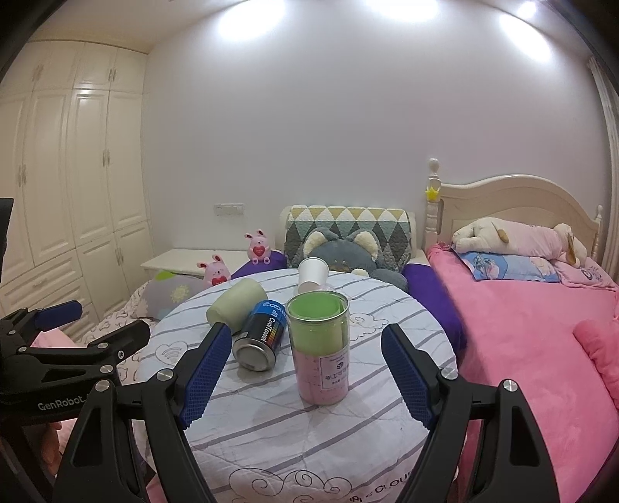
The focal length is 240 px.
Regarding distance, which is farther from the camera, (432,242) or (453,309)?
(432,242)

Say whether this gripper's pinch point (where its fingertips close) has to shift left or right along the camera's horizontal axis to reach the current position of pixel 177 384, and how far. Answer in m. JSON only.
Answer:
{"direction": "left", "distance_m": 0.045}

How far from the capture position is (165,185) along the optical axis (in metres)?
1.62

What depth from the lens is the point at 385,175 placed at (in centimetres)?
120.4

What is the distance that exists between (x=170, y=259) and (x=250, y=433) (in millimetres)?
1657

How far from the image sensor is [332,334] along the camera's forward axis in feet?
0.74

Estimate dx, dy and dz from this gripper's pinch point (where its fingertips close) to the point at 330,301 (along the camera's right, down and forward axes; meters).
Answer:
(0.028, 0.004, 0.140)

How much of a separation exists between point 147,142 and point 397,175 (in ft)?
6.50

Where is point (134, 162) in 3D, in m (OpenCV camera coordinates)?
(-1.491, -0.901, 1.553)

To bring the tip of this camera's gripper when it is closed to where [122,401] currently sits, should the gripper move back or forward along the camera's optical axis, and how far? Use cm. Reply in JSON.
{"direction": "back", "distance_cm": 7.3}

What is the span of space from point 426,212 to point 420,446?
1265 millimetres

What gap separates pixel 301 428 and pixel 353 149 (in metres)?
1.31

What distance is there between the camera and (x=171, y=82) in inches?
50.18

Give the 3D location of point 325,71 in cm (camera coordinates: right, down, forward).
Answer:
(11.8, -113.2, 104.4)

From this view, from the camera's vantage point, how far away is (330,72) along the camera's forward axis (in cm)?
104.3

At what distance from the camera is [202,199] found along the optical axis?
1.58m

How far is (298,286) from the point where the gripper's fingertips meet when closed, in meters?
0.37

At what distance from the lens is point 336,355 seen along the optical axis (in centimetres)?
23.5

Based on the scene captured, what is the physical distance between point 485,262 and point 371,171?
2.526ft

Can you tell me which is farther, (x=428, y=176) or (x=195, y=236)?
(x=195, y=236)

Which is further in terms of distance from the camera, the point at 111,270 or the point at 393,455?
the point at 111,270

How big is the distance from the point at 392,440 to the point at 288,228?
1.17m

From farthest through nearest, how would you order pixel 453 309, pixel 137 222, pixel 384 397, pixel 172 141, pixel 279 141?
pixel 137 222
pixel 172 141
pixel 279 141
pixel 453 309
pixel 384 397

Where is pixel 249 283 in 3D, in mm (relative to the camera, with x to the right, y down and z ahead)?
(-103, 34, 435)

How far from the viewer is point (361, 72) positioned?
995 mm

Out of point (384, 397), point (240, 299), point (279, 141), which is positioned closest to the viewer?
point (384, 397)

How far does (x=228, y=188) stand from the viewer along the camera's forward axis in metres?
1.49
